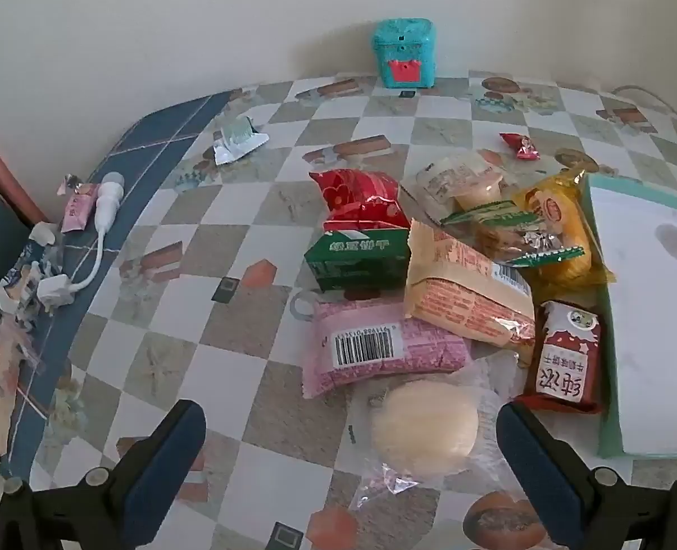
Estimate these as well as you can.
Query: In terms of distance from the camera, by what margin does the spot at [316, 82] exceed the green carton at pixel [359, 256]? Tell me briefly.
Result: by 25.5 centimetres
Query: In terms of distance from the camera, by what margin does the red bag at pixel [359, 194] exceed the red carton at pixel [567, 357]? Tell me briefly.
Result: by 8.6 centimetres
Query: In terms of distance from the camera, by what margin does the torn wrapper at pixel [238, 141] exceed the small red candy at pixel [520, 146]? Tell me briefly.
Result: by 9.1 centimetres
Query: In terms of distance from the camera, by what margin does the pink packet at pixel [378, 349] exceed the spot at [542, 462]? Tell me briefly.
Result: by 12.2 centimetres
Query: Does the yellow bag at pixel [568, 233] or the teal toy box at pixel [405, 54] sit farther from the camera? Answer in a sentence.
Result: It's the teal toy box.
Query: I'd like to know which is nearer the camera: the spot at [57, 240] or the tan cracker packet at pixel [463, 295]. Answer in a sentence.
Result: The tan cracker packet at pixel [463, 295] is nearer.
Query: distance camera the spot at [341, 239]
Answer in a sentence.
Result: The depth is 23.3 centimetres.
